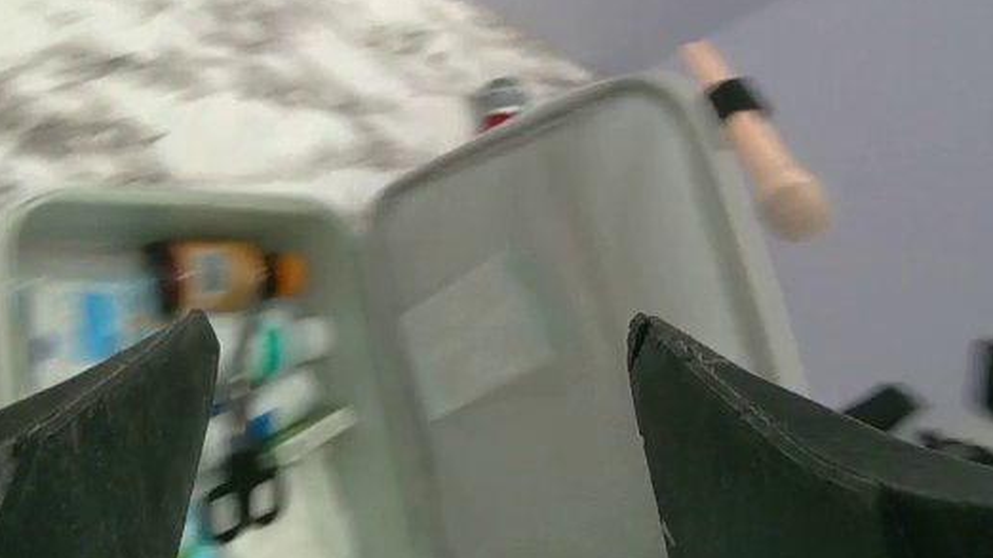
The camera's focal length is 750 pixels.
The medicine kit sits 444 millimeters from the camera.
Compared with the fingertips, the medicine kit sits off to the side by 10 millimeters to the right.
